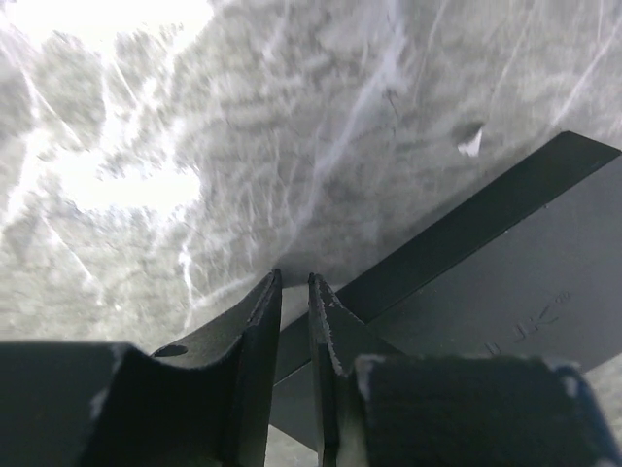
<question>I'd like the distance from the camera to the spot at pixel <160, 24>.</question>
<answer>104 millimeters.</answer>
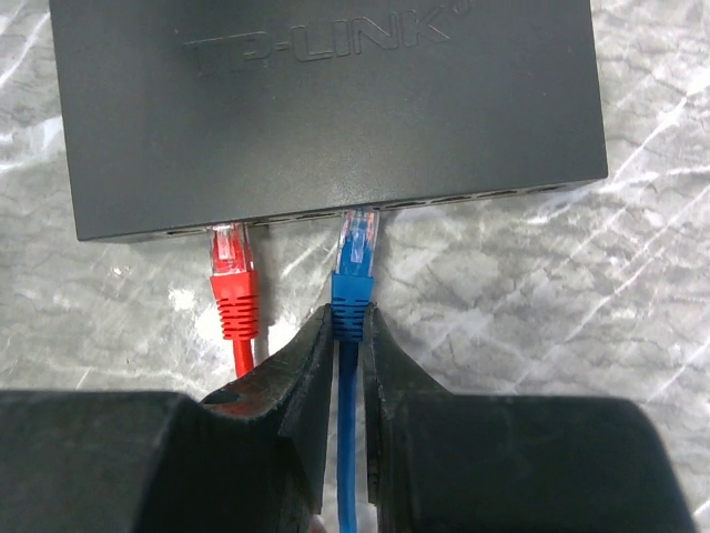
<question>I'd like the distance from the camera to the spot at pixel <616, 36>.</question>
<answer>146 millimeters.</answer>
